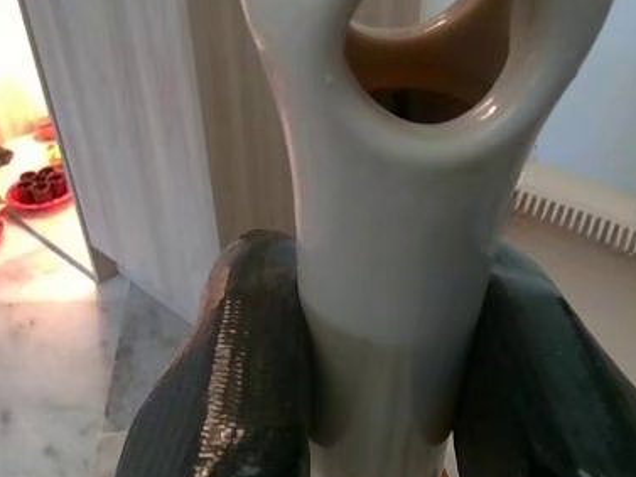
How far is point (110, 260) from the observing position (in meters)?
1.251

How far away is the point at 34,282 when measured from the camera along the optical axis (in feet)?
4.216

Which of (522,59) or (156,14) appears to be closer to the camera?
(522,59)

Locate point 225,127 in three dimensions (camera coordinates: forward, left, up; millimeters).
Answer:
(832, 111, 135)

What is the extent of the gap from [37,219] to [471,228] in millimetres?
1487

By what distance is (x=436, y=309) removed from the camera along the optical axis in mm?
70

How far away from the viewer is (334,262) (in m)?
0.068

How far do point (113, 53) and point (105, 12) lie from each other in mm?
51

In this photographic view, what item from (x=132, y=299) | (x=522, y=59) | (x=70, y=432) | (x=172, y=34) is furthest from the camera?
(x=132, y=299)

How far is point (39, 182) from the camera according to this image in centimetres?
148.2

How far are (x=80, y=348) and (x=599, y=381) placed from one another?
1178 mm

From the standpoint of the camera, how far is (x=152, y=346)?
1.150m

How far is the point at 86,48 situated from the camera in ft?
2.958

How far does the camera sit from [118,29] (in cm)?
83.1

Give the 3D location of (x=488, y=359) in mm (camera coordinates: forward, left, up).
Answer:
(74, -18, -13)

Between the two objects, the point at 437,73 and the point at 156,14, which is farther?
the point at 156,14

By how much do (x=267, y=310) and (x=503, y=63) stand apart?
0.035 metres
